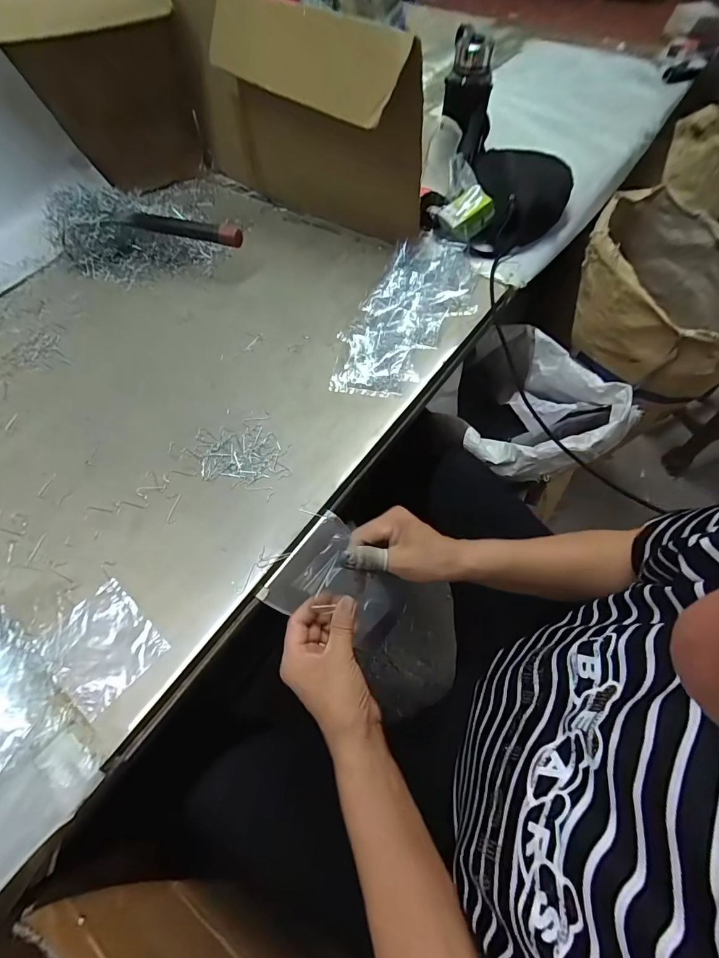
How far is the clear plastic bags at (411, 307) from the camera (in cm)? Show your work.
Endpoints: (458, 247), (360, 394)
Real span: about 25.0 cm
Span in pixels = sqrt((458 - 360)^2 + (394 - 247)^2) = 177 px
Focal length: about 410 px
Distance from the camera = focal length * real span / span in pixels = 410 * 25.0 / 177 = 57.9 cm
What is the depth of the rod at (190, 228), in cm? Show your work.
Endpoints: (125, 218), (243, 240)
Real span: about 18.7 cm
Span in pixels = sqrt((243 - 125)^2 + (240 - 218)^2) = 120 px
Distance from the camera = focal length * real span / span in pixels = 410 * 18.7 / 120 = 63.9 cm
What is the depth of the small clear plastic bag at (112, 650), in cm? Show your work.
Endpoints: (60, 687), (144, 614)
Real span: about 10.3 cm
Span in pixels = sqrt((144 - 60)^2 + (687 - 614)^2) = 111 px
Distance from the camera = focal length * real span / span in pixels = 410 * 10.3 / 111 = 38.0 cm
